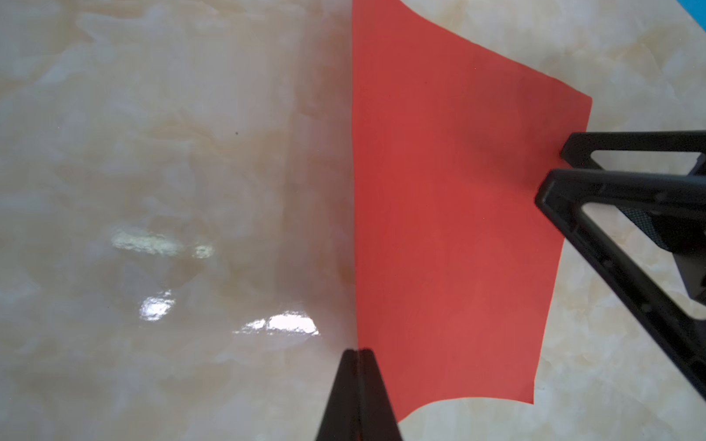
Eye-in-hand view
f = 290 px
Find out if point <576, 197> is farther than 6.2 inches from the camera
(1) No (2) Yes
(1)
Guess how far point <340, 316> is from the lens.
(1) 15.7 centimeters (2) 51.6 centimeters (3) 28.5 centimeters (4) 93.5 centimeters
(1)
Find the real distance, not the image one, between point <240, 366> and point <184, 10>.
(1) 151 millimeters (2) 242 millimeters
(1)
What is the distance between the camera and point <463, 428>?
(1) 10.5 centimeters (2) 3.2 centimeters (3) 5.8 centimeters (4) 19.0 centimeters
(4)
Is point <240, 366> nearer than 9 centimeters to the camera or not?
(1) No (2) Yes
(1)
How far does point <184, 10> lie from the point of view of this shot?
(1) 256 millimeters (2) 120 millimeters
(2)
